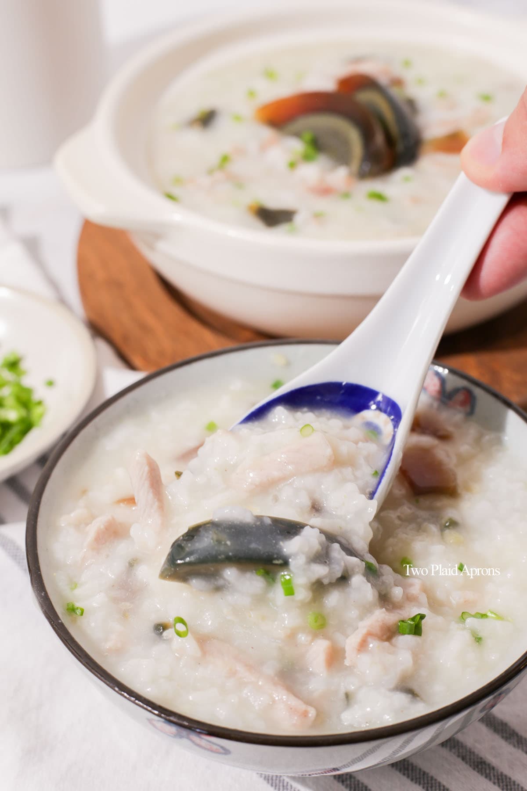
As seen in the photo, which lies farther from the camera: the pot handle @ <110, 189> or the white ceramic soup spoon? The pot handle, it's more distant.
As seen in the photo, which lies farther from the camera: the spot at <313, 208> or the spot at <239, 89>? The spot at <239, 89>, it's more distant.
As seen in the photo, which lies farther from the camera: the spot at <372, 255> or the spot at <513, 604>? The spot at <372, 255>, it's more distant.
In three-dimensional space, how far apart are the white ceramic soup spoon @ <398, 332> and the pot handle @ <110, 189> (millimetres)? About 140 millimetres.
